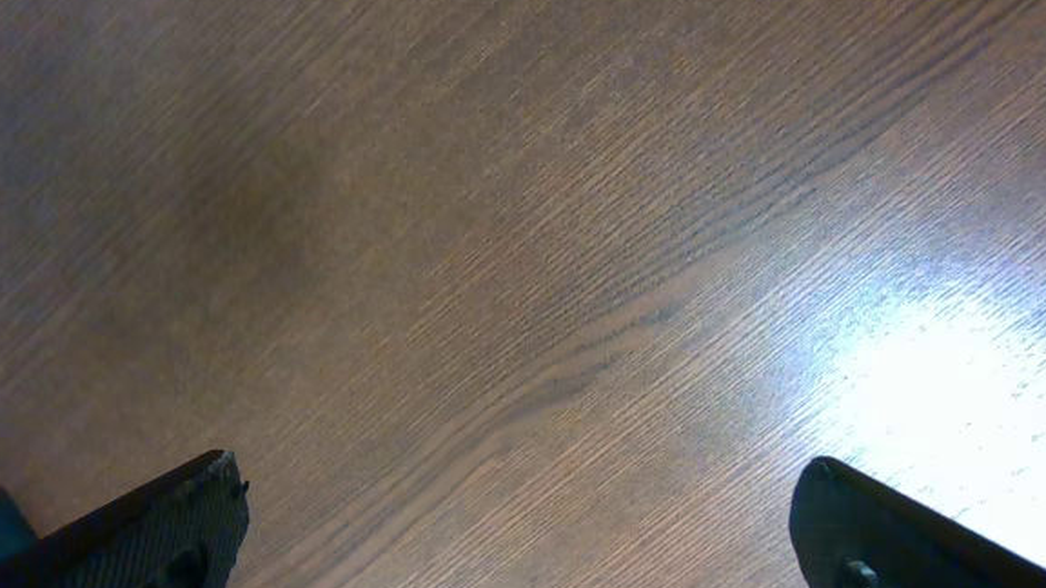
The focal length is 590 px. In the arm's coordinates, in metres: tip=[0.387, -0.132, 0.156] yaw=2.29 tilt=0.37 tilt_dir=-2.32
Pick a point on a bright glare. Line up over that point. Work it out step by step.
Bright glare: pixel (959, 380)
Where the gripper would land: (534, 326)
Error right in the picture ~ 0.185 m
Error up in the picture ~ -0.021 m
Picture right, in the arm's axes = (cos(yaw), sin(yaw)) = (cos(2.29), sin(2.29)) = (-0.659, 0.752)
Picture up, in the arm's axes = (-sin(yaw), cos(yaw)) = (-0.752, -0.659)
Move = error right * picture right + error up * picture up = 0.185 * (-0.659, 0.752) + (-0.021) * (-0.752, -0.659) = (-0.106, 0.153) m
Goal = tip + move = (0.387, -0.132) + (-0.106, 0.153) = (0.281, 0.021) m
Length of the move = sqrt((-0.106)**2 + 0.153**2) = 0.186 m
Lined up before moving (within 0.02 m)? 0.186 >= 0.02, so no
